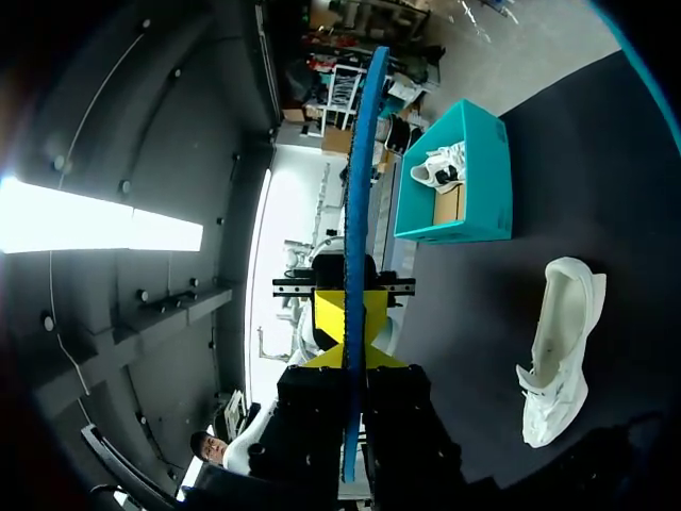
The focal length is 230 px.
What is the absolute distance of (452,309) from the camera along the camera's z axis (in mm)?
564

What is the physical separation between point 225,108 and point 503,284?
4.648 metres

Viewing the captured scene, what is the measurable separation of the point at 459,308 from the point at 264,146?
17.061 feet

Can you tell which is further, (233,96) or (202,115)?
(233,96)

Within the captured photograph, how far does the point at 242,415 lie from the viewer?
12.697 ft

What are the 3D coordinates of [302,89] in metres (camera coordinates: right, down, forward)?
(-0.777, -2.537, 2.510)

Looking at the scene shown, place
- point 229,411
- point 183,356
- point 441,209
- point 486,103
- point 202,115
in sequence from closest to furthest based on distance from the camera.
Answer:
point 441,209 → point 486,103 → point 202,115 → point 183,356 → point 229,411

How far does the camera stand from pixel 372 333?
121mm

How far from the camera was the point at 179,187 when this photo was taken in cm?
244.8

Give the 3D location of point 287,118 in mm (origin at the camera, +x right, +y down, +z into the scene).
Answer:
(-1485, -3150, 4020)

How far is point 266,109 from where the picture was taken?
3.411 m

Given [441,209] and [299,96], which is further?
[299,96]

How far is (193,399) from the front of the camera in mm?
3024

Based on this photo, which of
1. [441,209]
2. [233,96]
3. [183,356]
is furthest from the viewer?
[183,356]

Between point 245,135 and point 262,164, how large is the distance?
93.5 centimetres

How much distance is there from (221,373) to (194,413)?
154.7cm

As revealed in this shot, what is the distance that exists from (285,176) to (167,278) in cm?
318.5

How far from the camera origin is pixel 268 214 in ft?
14.684

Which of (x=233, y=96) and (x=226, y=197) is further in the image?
(x=226, y=197)

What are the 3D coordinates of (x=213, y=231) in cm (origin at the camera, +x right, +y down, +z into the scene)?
(-290.6, -62.6, 388.4)

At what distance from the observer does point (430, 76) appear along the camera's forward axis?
205.8cm

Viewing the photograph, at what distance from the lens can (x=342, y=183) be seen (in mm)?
4391

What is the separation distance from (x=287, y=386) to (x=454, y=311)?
1.882ft
